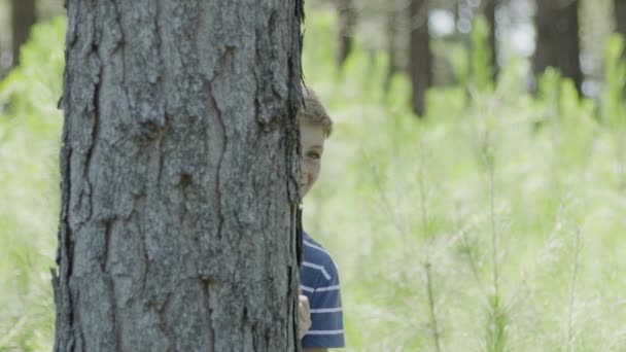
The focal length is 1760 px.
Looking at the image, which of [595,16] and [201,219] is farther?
[595,16]

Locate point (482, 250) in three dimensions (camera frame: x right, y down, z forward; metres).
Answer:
(0.50, 0.22, 5.19)

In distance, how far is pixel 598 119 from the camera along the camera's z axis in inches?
428

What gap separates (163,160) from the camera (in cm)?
297

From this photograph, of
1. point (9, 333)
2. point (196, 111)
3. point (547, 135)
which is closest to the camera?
point (196, 111)

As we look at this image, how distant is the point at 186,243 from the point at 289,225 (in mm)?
311

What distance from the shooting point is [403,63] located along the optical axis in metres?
40.3

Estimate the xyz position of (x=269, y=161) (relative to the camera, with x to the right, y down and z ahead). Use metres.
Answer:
(-0.08, -0.03, 3.13)

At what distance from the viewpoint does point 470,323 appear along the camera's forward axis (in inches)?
204

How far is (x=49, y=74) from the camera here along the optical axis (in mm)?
5508

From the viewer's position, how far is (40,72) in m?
5.64

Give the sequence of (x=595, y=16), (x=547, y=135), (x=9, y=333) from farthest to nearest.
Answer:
(x=595, y=16) > (x=547, y=135) > (x=9, y=333)

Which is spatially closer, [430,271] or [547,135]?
[430,271]

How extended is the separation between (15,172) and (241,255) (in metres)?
4.05

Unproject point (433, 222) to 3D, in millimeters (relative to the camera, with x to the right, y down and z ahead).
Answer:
(361, 140, 5242)

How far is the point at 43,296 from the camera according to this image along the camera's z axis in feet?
17.5

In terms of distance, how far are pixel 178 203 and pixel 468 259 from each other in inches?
93.7

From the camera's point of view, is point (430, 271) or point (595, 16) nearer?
point (430, 271)

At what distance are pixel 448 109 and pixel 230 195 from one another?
869 centimetres

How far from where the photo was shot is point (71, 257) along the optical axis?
307 centimetres

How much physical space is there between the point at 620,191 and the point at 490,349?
353cm

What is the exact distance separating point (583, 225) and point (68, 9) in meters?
2.21

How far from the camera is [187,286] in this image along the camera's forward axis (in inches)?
117
